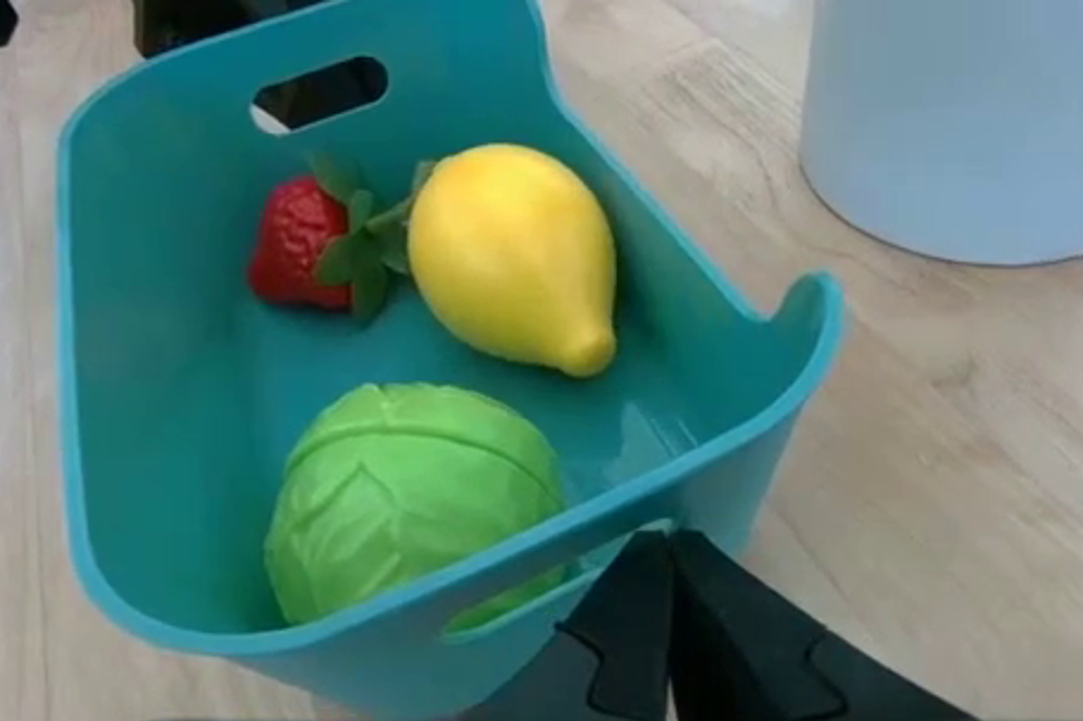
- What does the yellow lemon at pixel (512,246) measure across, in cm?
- About 4.4 centimetres across.
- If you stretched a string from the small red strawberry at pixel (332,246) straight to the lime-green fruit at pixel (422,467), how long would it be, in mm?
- Best guess: 89 millimetres.
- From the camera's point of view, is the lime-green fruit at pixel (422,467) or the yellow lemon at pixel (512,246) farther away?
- Farther: the yellow lemon
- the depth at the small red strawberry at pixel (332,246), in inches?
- Roughly 7.2 inches from the viewpoint.
